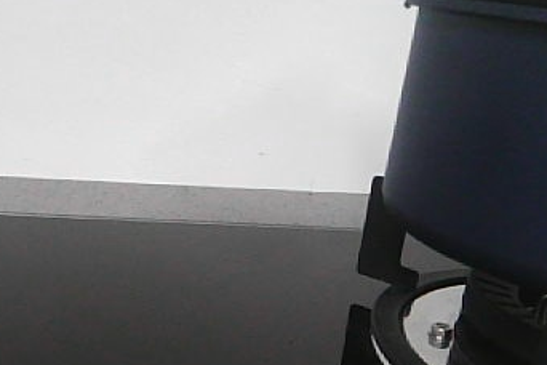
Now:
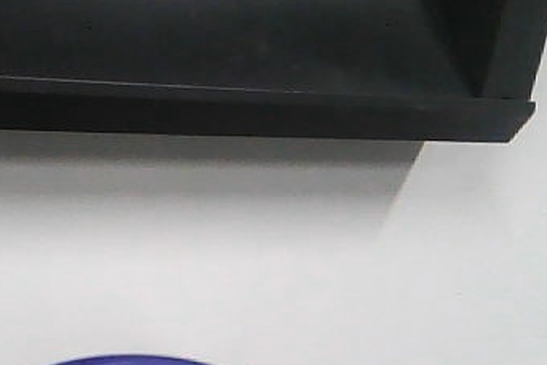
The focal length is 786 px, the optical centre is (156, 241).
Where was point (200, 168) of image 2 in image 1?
out of view
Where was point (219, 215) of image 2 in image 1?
out of view
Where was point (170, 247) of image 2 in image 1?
out of view
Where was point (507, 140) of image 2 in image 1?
out of view
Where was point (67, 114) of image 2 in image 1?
out of view
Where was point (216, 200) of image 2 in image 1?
out of view
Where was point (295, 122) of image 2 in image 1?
out of view
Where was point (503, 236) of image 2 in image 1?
out of view
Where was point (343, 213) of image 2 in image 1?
out of view
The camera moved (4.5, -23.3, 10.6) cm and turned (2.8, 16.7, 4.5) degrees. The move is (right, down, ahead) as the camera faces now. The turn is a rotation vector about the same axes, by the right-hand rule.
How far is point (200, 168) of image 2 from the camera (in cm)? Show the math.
Match in image 1: out of view, so can't triangulate
Depth by eye ≈ 44.5 cm
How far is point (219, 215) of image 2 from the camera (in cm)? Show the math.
Match in image 1: out of view, so can't triangulate
Depth by eye ≈ 45.6 cm
